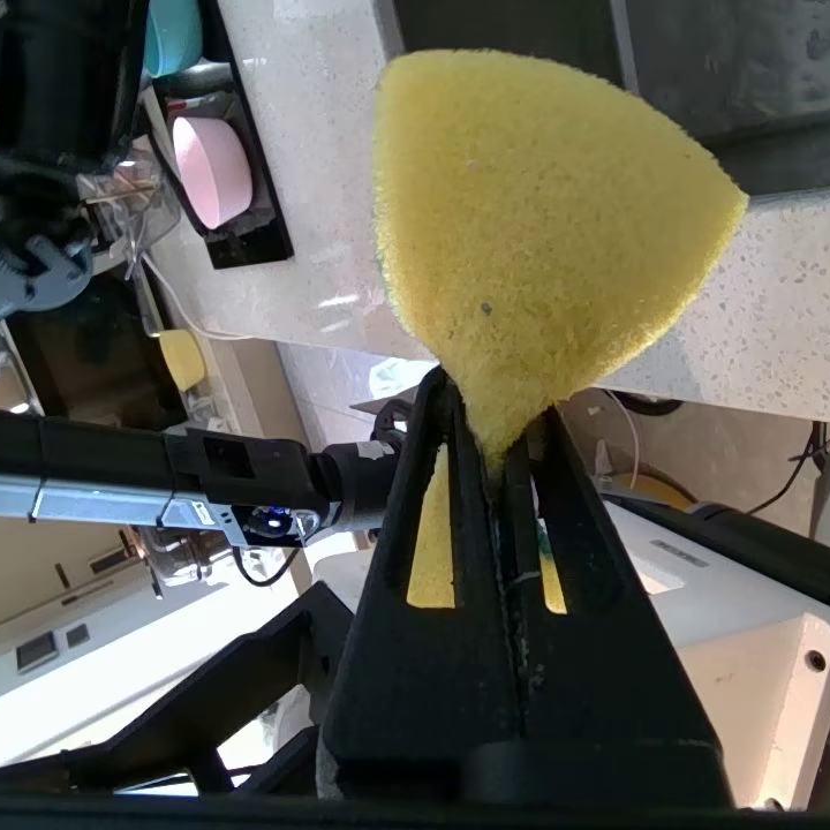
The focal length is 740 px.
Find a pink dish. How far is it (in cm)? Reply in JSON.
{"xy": [206, 142], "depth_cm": 80.0}
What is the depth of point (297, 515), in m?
0.649
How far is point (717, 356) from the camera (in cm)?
37.7
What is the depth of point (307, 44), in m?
0.635
